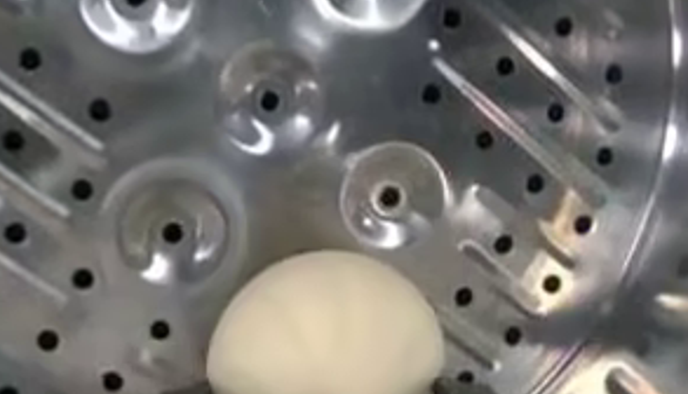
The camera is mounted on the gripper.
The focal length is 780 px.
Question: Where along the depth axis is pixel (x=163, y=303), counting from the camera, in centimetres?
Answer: Maybe 24.3 cm.

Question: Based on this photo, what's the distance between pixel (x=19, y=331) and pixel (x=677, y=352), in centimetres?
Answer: I'd say 20.2 cm.

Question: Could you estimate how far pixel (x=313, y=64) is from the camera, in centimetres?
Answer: Close to 24.2 cm.

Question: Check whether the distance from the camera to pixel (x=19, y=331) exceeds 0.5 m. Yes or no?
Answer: no

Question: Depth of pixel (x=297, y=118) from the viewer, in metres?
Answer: It's about 0.244 m away.

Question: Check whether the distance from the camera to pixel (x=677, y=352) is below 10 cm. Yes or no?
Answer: no

